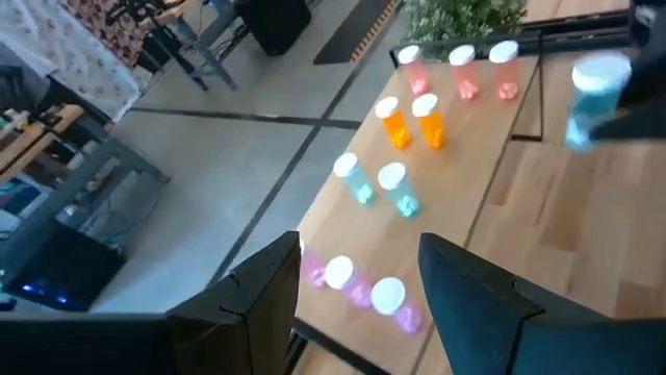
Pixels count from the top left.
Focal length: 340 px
Q1. Does the direction the gripper faces take it within 4.6 centimetres of the white cap seen at [389, 293]?
A1. Nope

Q2. Tell me how to nudge the arm so it's aiming right at the pink bottle seen at [503, 55].
A2. 16.5 centimetres to the right; 6.8 centimetres up

Q3. Fingertips to the red-pink bottle seen at [461, 56], what's the distance?
A3. Around 34.5 centimetres

